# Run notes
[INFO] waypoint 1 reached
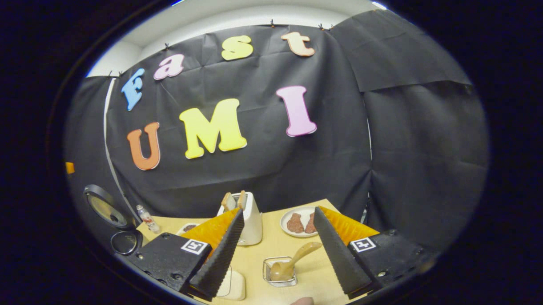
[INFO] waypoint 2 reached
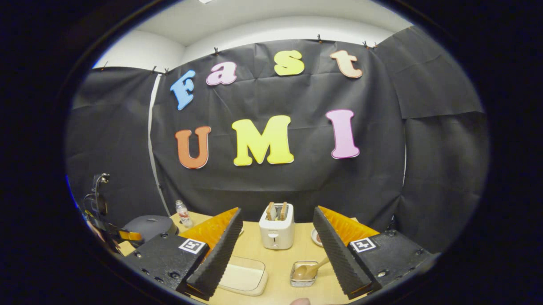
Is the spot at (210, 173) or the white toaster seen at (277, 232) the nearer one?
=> white toaster seen at (277, 232)
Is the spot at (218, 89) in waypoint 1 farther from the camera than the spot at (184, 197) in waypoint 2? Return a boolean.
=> false
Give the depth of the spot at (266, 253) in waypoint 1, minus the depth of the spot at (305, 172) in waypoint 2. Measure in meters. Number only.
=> -0.425
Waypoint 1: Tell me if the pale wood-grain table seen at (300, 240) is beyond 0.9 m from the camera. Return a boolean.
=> false
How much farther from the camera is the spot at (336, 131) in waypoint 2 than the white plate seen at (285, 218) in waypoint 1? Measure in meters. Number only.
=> 0.207
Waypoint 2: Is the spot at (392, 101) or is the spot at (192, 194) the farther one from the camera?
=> spot at (192, 194)
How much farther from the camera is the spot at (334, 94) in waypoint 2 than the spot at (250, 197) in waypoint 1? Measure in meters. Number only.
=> 0.234
